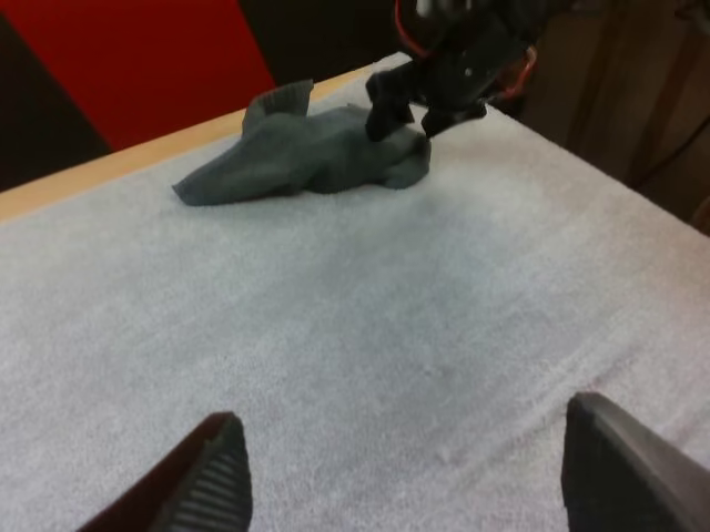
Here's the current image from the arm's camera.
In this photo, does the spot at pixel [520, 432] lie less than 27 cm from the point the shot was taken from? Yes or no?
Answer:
No.
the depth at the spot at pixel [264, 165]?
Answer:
About 61.7 cm.
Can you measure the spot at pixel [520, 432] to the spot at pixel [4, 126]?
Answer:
About 72.0 cm.
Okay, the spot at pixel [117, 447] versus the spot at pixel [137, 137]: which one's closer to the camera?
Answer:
The spot at pixel [117, 447].
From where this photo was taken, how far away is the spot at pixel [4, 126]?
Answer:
About 83.4 cm.
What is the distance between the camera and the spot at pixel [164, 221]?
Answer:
About 60.3 cm.
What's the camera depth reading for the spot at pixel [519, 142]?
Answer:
About 73.1 cm.
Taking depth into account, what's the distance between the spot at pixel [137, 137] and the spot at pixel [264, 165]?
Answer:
About 42.9 cm.
